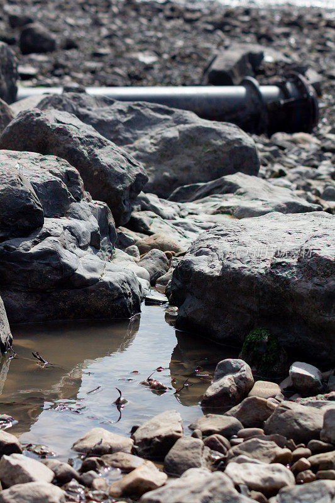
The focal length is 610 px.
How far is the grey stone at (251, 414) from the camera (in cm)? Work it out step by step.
Opposite edges: (232, 407), (261, 427)
Actual size ~ 17.5 cm
Size in the image = sqrt((261 - 232)**2 + (427 - 407)**2) = 35 px
Depth = focal length * actual size / size in the image = 610 * 17.5 / 35 = 305.0 cm
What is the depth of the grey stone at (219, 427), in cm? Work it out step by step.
Opposite edges: (191, 423), (243, 428)
Actual size ~ 24.5 cm
Size in the image = sqrt((243 - 191)**2 + (428 - 423)**2) = 52 px
Depth = focal length * actual size / size in the image = 610 * 24.5 / 52 = 287.4 cm
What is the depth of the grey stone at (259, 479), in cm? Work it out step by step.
Opposite edges: (225, 473), (294, 477)
Actual size ~ 27.6 cm
Size in the image = sqrt((294 - 225)**2 + (477 - 473)**2) = 69 px
Depth = focal length * actual size / size in the image = 610 * 27.6 / 69 = 244.0 cm
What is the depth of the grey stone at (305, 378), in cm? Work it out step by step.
Opposite edges: (289, 376), (322, 376)
Actual size ~ 18.0 cm
Size in the image = 322 - 289 = 33 px
Depth = focal length * actual size / size in the image = 610 * 18.0 / 33 = 332.7 cm
